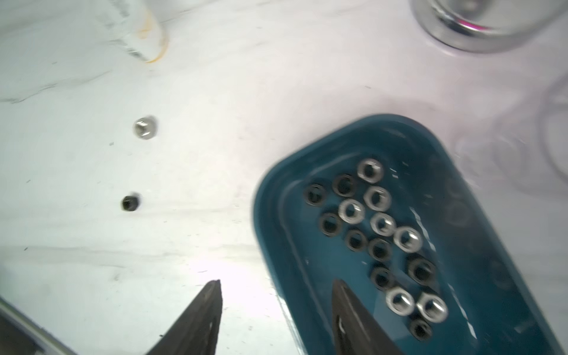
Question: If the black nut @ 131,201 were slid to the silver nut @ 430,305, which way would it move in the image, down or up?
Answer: down

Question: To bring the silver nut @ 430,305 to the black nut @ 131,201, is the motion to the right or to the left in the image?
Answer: left

